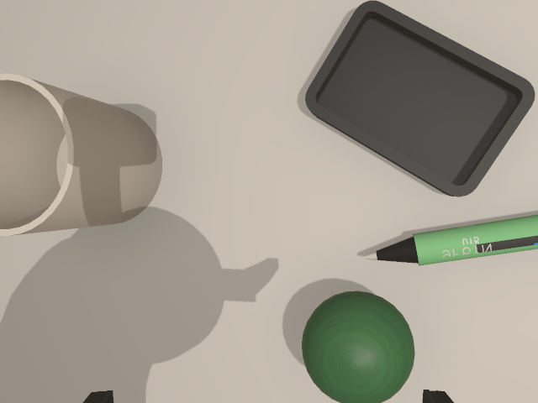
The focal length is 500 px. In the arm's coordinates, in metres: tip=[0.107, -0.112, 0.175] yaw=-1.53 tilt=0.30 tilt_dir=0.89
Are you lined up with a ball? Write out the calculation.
Ball: pixel (358, 348)
Going straight down, the gripper lands at: (334, 283)
Error right in the image ≈ 0.016 m
Error up in the image ≈ -0.020 m
Image right, in the arm's axes = (cos(yaw), sin(yaw)) = (cos(-1.53), sin(-1.53)) = (0.041, -0.999)
Image up, in the arm's axes = (-sin(yaw), cos(yaw)) = (0.999, 0.041)
Move = error right · image right + error up · image up = 0.016 · (0.041, -0.999) + (-0.020) · (0.999, 0.041) = (-0.019, -0.017) m
Target = tip + move = (0.107, -0.112) + (-0.019, -0.017) = (0.088, -0.129) m
Length of the move = √((-0.019)² + (-0.017)²) = 0.025 m
Lined up (within 0.02 m)? 0.025 ≥ 0.02, so no
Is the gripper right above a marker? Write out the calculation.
Marker: pixel (464, 242)
Going straight down, the gripper lands at: (334, 283)
Error right in the image ≈ 0.068 m
Error up in the image ≈ 0.026 m
Image right, in the arm's axes = (cos(yaw), sin(yaw)) = (cos(-1.53), sin(-1.53)) = (0.041, -0.999)
Image up, in the arm's axes = (-sin(yaw), cos(yaw)) = (0.999, 0.041)
Move = error right · image right + error up · image up = 0.068 · (0.041, -0.999) + 0.026 · (0.999, 0.041) = (0.029, -0.067) m
Target = tip + move = (0.107, -0.112) + (0.029, -0.067) = (0.136, -0.179) m
Length of the move = √(0.029² + (-0.067)²) = 0.073 m
Lined up (within 0.02 m)? 0.073 ≥ 0.02, so no
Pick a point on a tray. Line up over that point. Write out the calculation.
Tray: pixel (419, 98)
Going straight down, the gripper lands at: (334, 283)
Error right in the image ≈ 0.046 m
Error up in the image ≈ 0.103 m
Image right, in the arm's axes = (cos(yaw), sin(yaw)) = (cos(-1.53), sin(-1.53)) = (0.041, -0.999)
Image up, in the arm's axes = (-sin(yaw), cos(yaw)) = (0.999, 0.041)
Move = error right · image right + error up · image up = 0.046 · (0.041, -0.999) + 0.103 · (0.999, 0.041) = (0.105, -0.042) m
Target = tip + move = (0.107, -0.112) + (0.105, -0.042) = (0.212, -0.154) m
Length of the move = √(0.105² + (-0.042)²) = 0.113 m
Lined up before moving (within 0.02 m)? 0.113 ≥ 0.02, so no
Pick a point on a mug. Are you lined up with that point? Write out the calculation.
Mug: pixel (97, 162)
Going straight down, the gripper lands at: (334, 283)
Error right in the image ≈ -0.106 m
Error up in the image ≈ 0.066 m
Image right, in the arm's axes = (cos(yaw), sin(yaw)) = (cos(-1.53), sin(-1.53)) = (0.041, -0.999)
Image up, in the arm's axes = (-sin(yaw), cos(yaw)) = (0.999, 0.041)
Move = error right · image right + error up · image up = -0.106 · (0.041, -0.999) + 0.066 · (0.999, 0.041) = (0.062, 0.109) m
Target = tip + move = (0.107, -0.112) + (0.062, 0.109) = (0.169, -0.003) m
Length of the move = √(0.062² + 0.109²) = 0.125 m
Lined up (within 0.02 m)? 0.125 ≥ 0.02, so no
